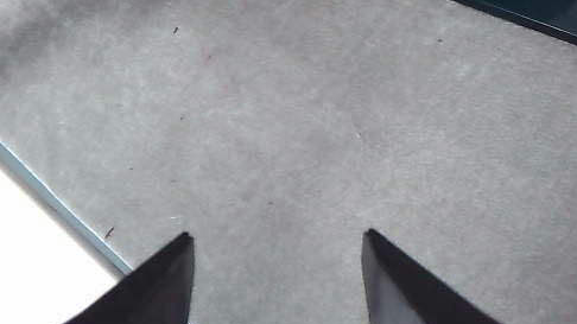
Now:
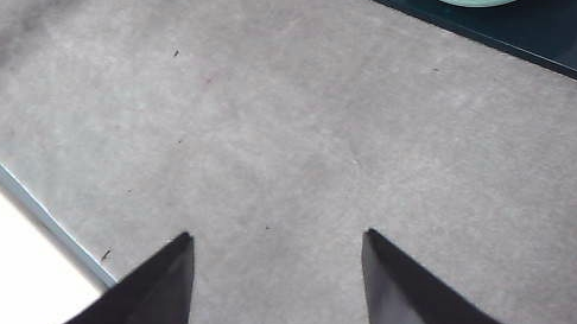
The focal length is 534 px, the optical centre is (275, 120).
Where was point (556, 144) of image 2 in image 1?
[562, 113]
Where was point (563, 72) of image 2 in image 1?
[570, 41]
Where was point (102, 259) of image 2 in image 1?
[106, 236]
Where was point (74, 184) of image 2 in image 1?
[76, 163]
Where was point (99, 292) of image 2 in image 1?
[103, 269]
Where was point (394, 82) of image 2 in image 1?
[397, 54]
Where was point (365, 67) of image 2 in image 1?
[367, 39]
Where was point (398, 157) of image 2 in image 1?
[401, 129]
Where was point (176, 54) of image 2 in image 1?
[175, 30]
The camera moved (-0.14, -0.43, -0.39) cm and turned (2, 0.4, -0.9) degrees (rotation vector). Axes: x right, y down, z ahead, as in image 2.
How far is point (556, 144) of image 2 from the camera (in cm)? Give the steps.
In image 1: (562, 113)
Lens distortion: small
With the camera's turn undone = (562, 113) rotated by (-2, -0.4, 0.9) degrees = (557, 136)
Shift in y = 136 − 144 = -8 px, too small to triangulate
Depth by eye ≈ 29.2 cm
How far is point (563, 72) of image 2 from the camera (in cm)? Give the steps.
In image 1: (570, 41)
Lens distortion: small
With the camera's turn undone = (570, 41) rotated by (-2, -0.4, 0.9) degrees = (565, 65)
Shift in y = 65 − 72 = -7 px, too small to triangulate
Depth by eye ≈ 30.5 cm
